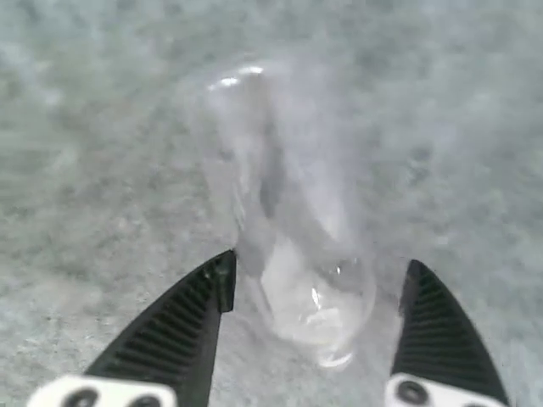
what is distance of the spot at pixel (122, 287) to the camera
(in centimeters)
~16.2 cm

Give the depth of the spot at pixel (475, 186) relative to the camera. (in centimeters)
~13.8 cm

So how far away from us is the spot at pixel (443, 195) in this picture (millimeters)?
~140 mm

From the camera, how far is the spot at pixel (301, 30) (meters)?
~0.118 m

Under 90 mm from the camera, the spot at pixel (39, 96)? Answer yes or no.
No

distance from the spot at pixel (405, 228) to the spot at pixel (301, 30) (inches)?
~3.2 in

